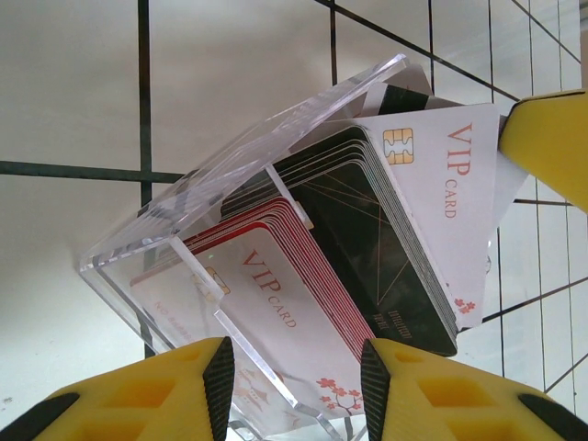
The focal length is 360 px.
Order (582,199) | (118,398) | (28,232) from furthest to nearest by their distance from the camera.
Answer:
(28,232) → (582,199) → (118,398)

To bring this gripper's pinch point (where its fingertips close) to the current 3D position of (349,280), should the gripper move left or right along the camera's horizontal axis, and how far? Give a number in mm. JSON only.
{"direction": "right", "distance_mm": 18}

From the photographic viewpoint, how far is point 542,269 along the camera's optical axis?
38.8cm

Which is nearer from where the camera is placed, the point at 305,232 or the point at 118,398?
the point at 118,398

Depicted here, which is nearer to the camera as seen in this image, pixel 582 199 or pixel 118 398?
pixel 118 398

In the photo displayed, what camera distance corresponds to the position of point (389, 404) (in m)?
0.069

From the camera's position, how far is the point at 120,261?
0.118m

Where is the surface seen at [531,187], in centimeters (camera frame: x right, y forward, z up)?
(24.8, 37.4, 3.6)

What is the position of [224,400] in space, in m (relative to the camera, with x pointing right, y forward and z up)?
(-0.016, 0.087, -0.043)

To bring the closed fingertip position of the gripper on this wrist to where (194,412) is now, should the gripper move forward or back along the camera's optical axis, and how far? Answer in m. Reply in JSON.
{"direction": "back", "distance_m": 0.031}

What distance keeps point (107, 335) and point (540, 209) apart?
42.9cm

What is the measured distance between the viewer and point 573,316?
45.0cm

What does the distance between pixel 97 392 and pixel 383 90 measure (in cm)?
11.0

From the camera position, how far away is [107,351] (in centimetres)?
12.3

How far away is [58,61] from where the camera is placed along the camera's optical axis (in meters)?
0.116

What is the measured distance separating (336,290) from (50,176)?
0.320 ft

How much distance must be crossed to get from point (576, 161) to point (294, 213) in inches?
2.89

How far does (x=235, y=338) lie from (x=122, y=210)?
0.059 meters

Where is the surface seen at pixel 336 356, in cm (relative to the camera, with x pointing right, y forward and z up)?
(1.5, 12.2, -4.5)

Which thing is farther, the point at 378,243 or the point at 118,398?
the point at 378,243

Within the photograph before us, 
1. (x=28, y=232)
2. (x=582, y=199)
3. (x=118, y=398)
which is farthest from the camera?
(x=28, y=232)

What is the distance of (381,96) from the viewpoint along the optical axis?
0.380 feet

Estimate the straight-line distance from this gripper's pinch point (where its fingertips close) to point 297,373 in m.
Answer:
0.038

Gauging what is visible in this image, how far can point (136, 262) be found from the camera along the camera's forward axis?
4.55 inches

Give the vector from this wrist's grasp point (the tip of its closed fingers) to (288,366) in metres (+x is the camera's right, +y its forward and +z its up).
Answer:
(-0.003, 0.031, -0.015)

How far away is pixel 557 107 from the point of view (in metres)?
0.093

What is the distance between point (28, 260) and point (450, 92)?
0.926 feet
